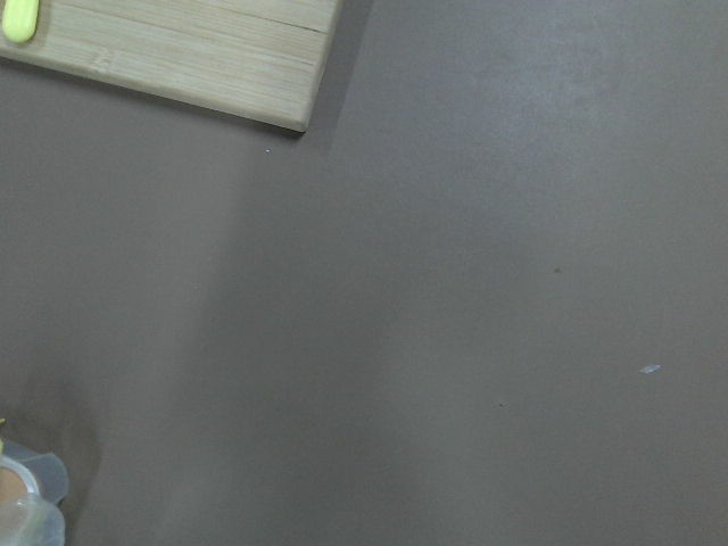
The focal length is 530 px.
If you stretched a string from the spot at (x=711, y=339) straight to the spot at (x=263, y=121), how long would it be, in mm?

329 mm.

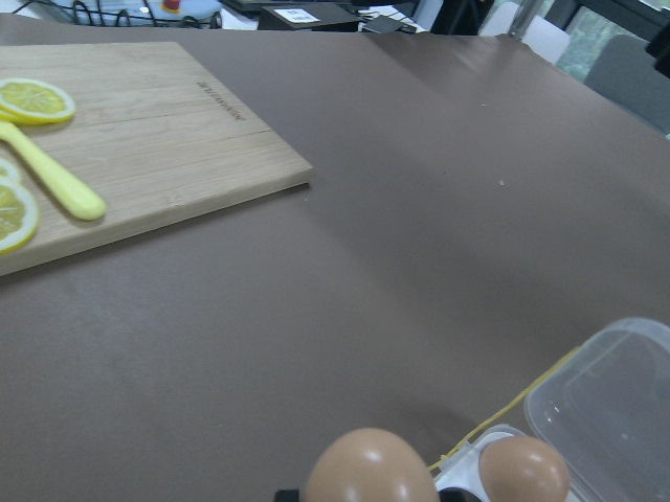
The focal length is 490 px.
If you stretched a string from the spot at (x=76, y=416) straight to the spot at (x=391, y=97), how long would it be, in mm?

614 mm.

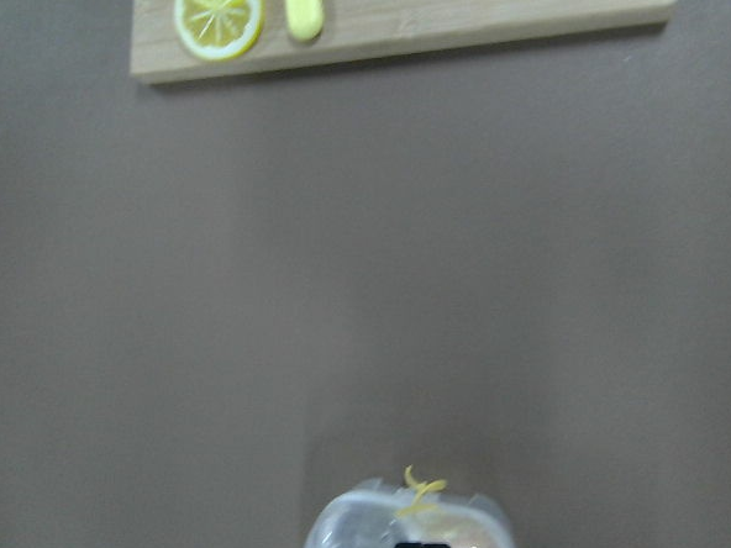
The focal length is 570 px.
If you stretched a string from the spot at (x=488, y=205) straight to the spot at (x=164, y=317), how long would it be, in mm?

218 mm.

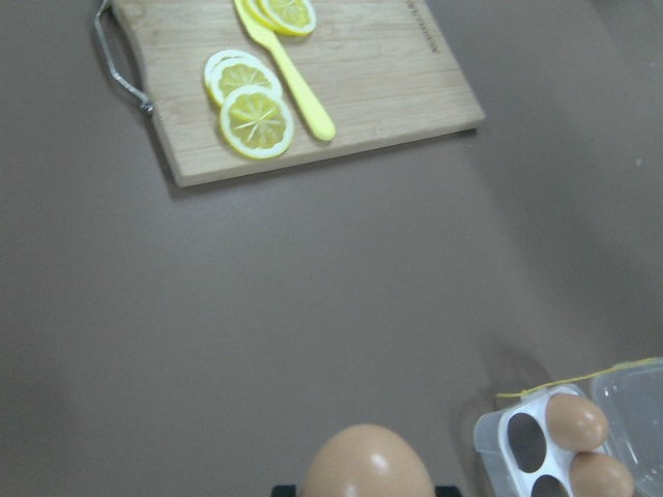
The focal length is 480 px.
If you stretched a string from the spot at (x=569, y=265) straight to the spot at (x=138, y=460), how long would it be, in mm?

439 mm.

